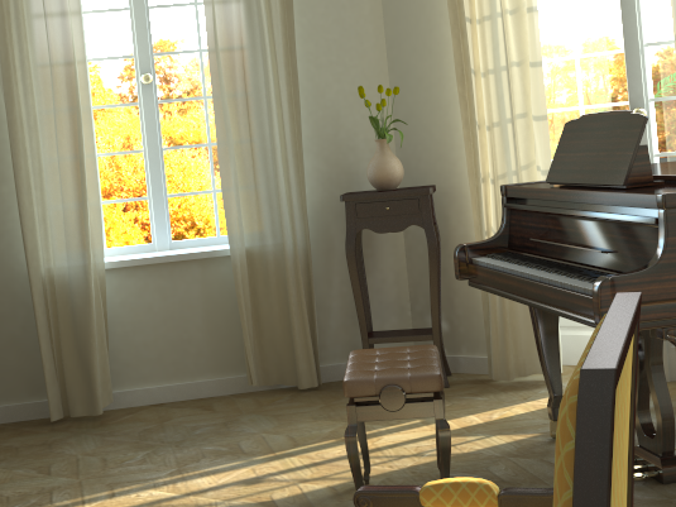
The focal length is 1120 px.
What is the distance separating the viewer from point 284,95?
6.44 meters

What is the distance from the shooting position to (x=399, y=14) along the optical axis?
6620 mm

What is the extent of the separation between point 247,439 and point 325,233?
1561 mm

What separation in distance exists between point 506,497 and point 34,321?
4.62m

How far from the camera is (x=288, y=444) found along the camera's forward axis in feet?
17.9

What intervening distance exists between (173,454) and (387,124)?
2.43 metres

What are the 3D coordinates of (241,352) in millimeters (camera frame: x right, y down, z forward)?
(-571, 581, 6669)

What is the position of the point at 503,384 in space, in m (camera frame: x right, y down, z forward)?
(0.91, 0.72, 6.32)

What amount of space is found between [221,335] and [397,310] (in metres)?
1.07

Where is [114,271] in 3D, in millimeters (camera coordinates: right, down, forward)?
(-1302, 104, 6475)

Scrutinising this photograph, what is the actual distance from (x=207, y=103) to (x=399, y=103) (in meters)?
1.18

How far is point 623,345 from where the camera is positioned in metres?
1.68

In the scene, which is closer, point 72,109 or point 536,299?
point 536,299

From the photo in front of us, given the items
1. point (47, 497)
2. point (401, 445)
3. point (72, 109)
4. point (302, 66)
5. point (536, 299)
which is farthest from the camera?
point (302, 66)

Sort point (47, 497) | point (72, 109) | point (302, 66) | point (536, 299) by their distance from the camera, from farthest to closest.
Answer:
point (302, 66) → point (72, 109) → point (47, 497) → point (536, 299)

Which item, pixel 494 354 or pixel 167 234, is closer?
pixel 494 354

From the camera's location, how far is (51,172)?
20.4ft

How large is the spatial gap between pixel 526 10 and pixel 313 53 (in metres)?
1.29

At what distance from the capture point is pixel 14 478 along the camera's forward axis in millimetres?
5247

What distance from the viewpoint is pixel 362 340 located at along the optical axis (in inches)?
253

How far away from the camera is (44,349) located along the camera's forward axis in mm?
6200

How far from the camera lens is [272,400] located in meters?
6.42
